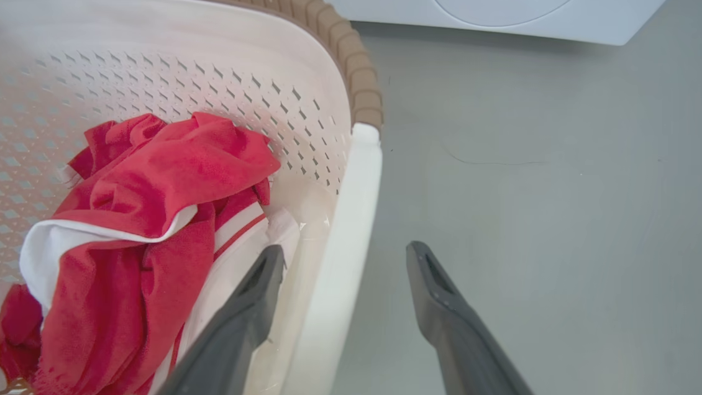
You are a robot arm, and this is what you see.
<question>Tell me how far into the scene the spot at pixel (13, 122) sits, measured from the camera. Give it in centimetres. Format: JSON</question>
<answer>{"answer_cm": 19.5}</answer>
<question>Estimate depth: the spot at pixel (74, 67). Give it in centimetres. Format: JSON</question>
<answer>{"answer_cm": 19.7}</answer>
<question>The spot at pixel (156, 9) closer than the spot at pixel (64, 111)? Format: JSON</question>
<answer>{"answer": true}</answer>
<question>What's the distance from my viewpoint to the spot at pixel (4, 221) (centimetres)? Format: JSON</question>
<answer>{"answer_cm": 19.4}</answer>
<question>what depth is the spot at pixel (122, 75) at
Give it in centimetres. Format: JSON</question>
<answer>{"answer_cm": 20.3}</answer>
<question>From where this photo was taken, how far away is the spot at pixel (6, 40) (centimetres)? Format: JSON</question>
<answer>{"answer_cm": 17.4}</answer>
